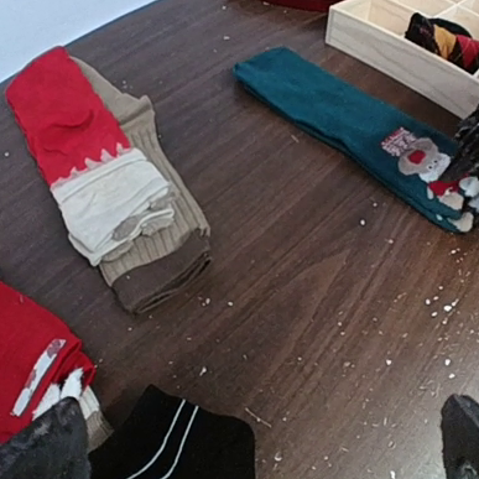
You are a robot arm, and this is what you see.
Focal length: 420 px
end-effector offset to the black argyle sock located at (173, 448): Left by 5 cm / down by 11 cm / forward by 6 cm.
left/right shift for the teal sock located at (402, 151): Right by 12 cm.
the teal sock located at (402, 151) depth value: 34 cm.
